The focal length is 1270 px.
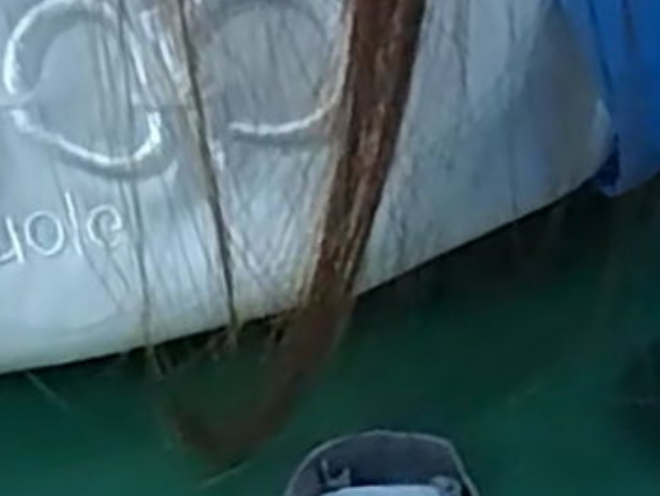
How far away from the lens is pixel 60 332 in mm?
203

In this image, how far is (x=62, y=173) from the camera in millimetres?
196

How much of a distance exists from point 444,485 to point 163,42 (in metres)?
0.07

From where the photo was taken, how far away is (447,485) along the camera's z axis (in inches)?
7.21

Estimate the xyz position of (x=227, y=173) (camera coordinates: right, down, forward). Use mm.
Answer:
(-15, -11, 187)

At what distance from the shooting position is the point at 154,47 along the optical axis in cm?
17.2

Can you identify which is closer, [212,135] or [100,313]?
[212,135]

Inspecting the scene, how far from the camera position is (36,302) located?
202mm

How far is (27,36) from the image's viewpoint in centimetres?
18.5

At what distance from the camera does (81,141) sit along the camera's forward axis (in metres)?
0.19

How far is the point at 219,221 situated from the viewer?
7.54 inches

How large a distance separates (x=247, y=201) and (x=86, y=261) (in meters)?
0.03

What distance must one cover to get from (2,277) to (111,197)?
0.02 meters

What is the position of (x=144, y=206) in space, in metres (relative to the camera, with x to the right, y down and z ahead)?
(-0.028, -0.006, 0.195)

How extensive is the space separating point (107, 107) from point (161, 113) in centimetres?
1.1

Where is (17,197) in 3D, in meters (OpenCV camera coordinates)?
(-0.048, -0.008, 0.198)

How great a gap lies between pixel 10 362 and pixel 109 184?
3.4cm

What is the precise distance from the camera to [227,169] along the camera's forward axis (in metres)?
0.19
